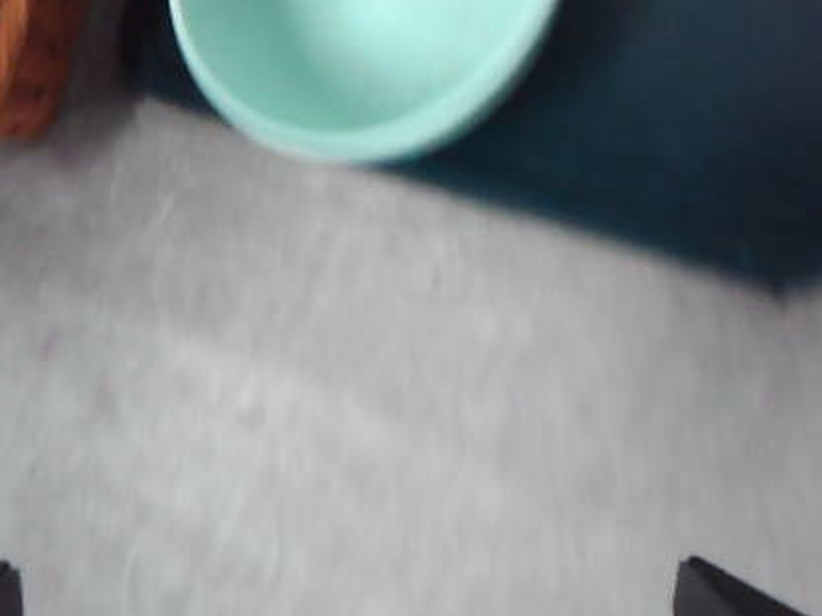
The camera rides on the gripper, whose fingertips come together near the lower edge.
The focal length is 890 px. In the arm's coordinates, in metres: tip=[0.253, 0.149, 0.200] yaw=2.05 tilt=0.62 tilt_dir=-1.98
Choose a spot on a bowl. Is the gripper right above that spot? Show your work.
Bowl: at (356, 32)
Going straight down, the gripper lands at: (573, 521)
Error right in the image ≈ -0.067 m
Error up in the image ≈ 0.163 m
Image right, in the arm's axes = (cos(yaw), sin(yaw)) = (cos(2.05), sin(2.05)) = (-0.461, 0.887)
Image up, in the arm's axes = (-sin(yaw), cos(yaw)) = (-0.887, -0.461)
Move = error right × image right + error up × image up = -0.067 × (-0.461, 0.887) + 0.163 × (-0.887, -0.461) = (-0.114, -0.135) m
Goal = tip + move = (0.253, 0.149) + (-0.114, -0.135) = (0.139, 0.014) m
Length of the move = √((-0.114)² + (-0.135)²) = 0.177 m
Lined up (within 0.02 m)? 0.177 ≥ 0.02, so no
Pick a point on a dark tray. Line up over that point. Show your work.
Dark tray: at (724, 95)
Going straight down, the gripper lands at: (573, 521)
Error right in the image ≈ 0.047 m
Error up in the image ≈ 0.128 m
Image right, in the arm's axes = (cos(yaw), sin(yaw)) = (cos(2.05), sin(2.05)) = (-0.461, 0.887)
Image up, in the arm's axes = (-sin(yaw), cos(yaw)) = (-0.887, -0.461)
Move = error right × image right + error up × image up = 0.047 × (-0.461, 0.887) + 0.128 × (-0.887, -0.461) = (-0.135, -0.017) m
Goal = tip + move = (0.253, 0.149) + (-0.135, -0.017) = (0.118, 0.132) m
Length of the move = √((-0.135)² + (-0.017)²) = 0.136 m
Lined up to begin with (within 0.02 m)? 0.136 ≥ 0.02, so no
